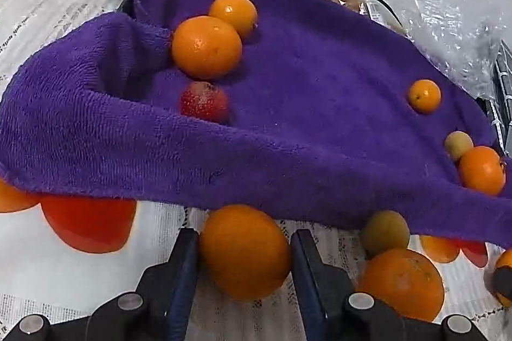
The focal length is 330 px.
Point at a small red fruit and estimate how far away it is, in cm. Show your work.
Pixel: (203, 101)
Edges: (181, 95), (228, 106)
Apparent size = √((228 − 181)² + (106 − 95)²) = 48 px
True size ≈ 2.3 cm
Depth = focal length × true size / apparent size = 330 × 2.3 / 48 = 15.8 cm
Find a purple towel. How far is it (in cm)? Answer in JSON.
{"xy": [101, 111], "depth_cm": 11.0}
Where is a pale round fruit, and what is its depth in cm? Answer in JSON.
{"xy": [386, 231], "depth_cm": 14.8}
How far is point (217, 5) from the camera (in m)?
0.21
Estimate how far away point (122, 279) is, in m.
0.11
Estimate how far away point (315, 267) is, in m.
0.10
